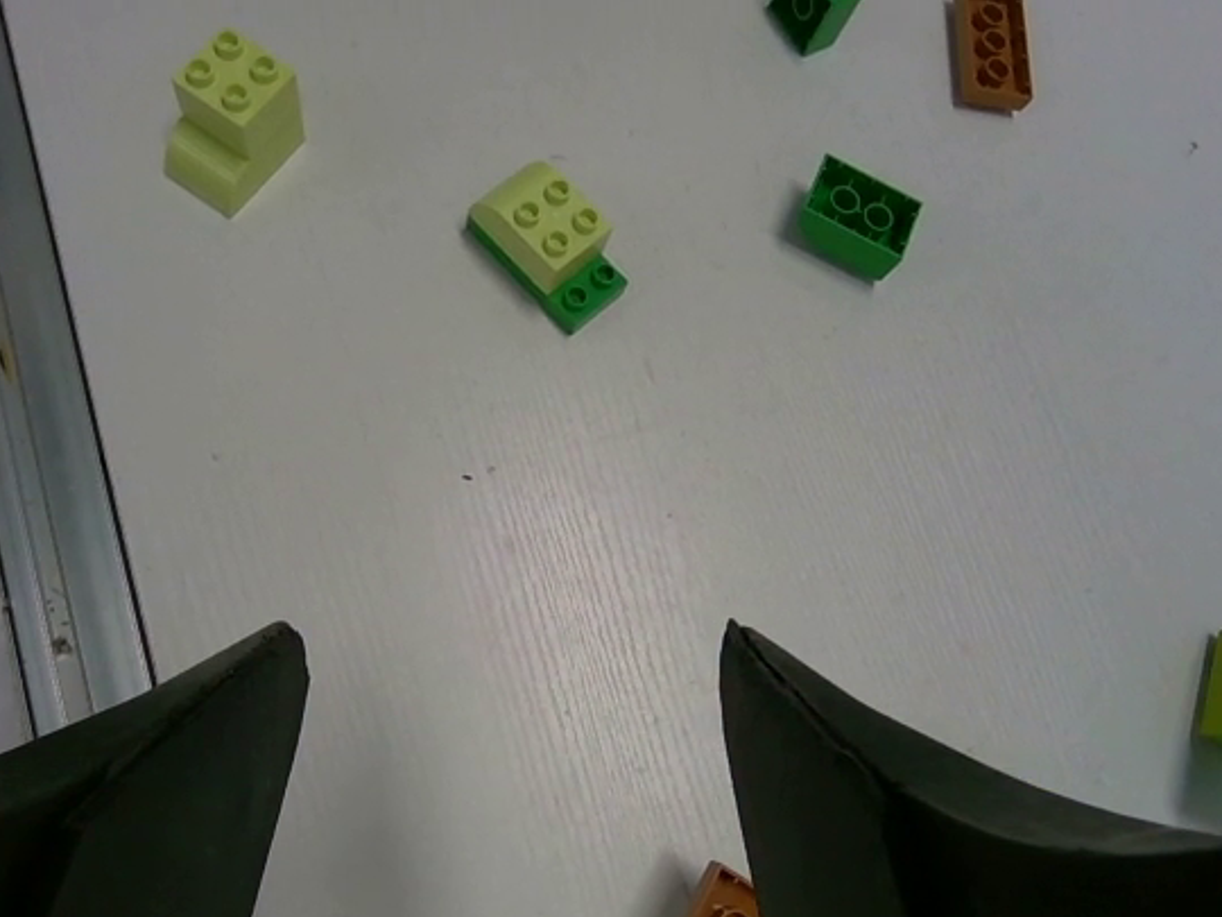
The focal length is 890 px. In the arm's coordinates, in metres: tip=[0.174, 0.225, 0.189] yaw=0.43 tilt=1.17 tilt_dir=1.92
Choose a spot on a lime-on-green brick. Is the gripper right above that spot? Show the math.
Lime-on-green brick: at (535, 216)
Spot straight below the gripper: (441, 727)
Error right in the picture ≈ 0.026 m
Error up in the picture ≈ 0.189 m
Picture right, in the arm's axes = (cos(yaw), sin(yaw)) = (cos(0.43), sin(0.43)) = (0.909, 0.417)
Picture up, in the arm's axes = (-sin(yaw), cos(yaw)) = (-0.417, 0.909)
Move = error right × picture right + error up × picture up = 0.026 × (0.909, 0.417) + 0.189 × (-0.417, 0.909) = (-0.055, 0.183) m
New position = tip + move = (0.174, 0.225) + (-0.055, 0.183) = (0.119, 0.408) m
Distance to move = √((-0.055)² + 0.183²) = 0.191 m
Lined up (within 0.02 m)? 0.191 ≥ 0.02, so no
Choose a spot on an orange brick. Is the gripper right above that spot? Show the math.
Orange brick: at (992, 37)
Spot straight below the gripper: (441, 727)
Error right in the picture ≈ 0.252 m
Error up in the picture ≈ 0.332 m
Picture right, in the arm's axes = (cos(yaw), sin(yaw)) = (cos(0.43), sin(0.43)) = (0.909, 0.417)
Picture up, in the arm's axes = (-sin(yaw), cos(yaw)) = (-0.417, 0.909)
Move = error right × picture right + error up × picture up = 0.252 × (0.909, 0.417) + 0.332 × (-0.417, 0.909) = (0.091, 0.407) m
New position = tip + move = (0.174, 0.225) + (0.091, 0.407) = (0.265, 0.632) m
Distance to move = √(0.091² + 0.407²) = 0.417 m
Lined up (within 0.02 m)? 0.417 ≥ 0.02, so no
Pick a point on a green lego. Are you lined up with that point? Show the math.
Green lego: at (856, 218)
Spot straight below the gripper: (441, 727)
Error right in the picture ≈ 0.168 m
Error up in the picture ≈ 0.216 m
Picture right, in the arm's axes = (cos(yaw), sin(yaw)) = (cos(0.43), sin(0.43)) = (0.909, 0.417)
Picture up, in the arm's axes = (-sin(yaw), cos(yaw)) = (-0.417, 0.909)
Move = error right × picture right + error up × picture up = 0.168 × (0.909, 0.417) + 0.216 × (-0.417, 0.909) = (0.063, 0.266) m
New position = tip + move = (0.174, 0.225) + (0.063, 0.266) = (0.237, 0.491) m
Distance to move = √(0.063² + 0.266²) = 0.273 m
Lined up (within 0.02 m)? 0.273 ≥ 0.02, so no
